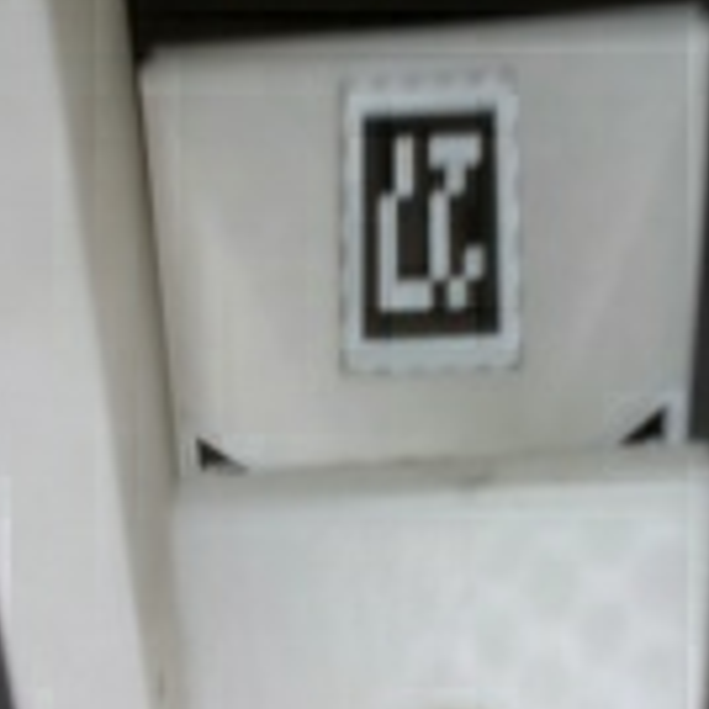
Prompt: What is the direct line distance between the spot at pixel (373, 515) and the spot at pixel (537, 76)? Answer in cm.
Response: Best guess: 5.4 cm.

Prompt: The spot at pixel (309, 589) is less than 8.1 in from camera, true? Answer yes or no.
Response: yes

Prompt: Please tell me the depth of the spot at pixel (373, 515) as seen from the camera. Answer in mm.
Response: Its depth is about 83 mm.

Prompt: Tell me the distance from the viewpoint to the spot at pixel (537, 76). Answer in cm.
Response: Roughly 12.0 cm from the viewpoint.

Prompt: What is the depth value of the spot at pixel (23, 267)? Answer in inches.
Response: Looks like 4.3 in.

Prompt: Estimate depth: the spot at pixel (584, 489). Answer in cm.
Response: 8.2 cm from the camera.

